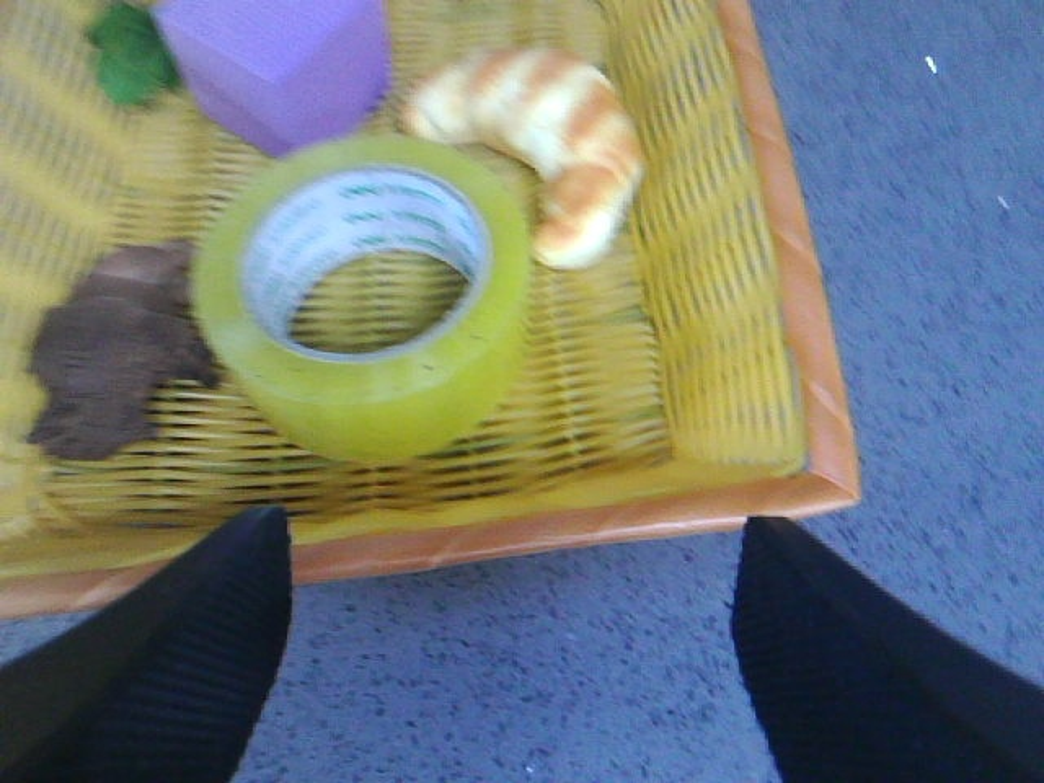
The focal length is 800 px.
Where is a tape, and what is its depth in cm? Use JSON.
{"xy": [338, 203], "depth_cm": 28.8}
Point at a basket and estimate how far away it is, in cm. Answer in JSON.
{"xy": [676, 406], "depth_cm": 28.0}
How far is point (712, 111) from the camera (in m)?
0.292
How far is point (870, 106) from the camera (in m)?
0.364
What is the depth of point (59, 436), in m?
0.260
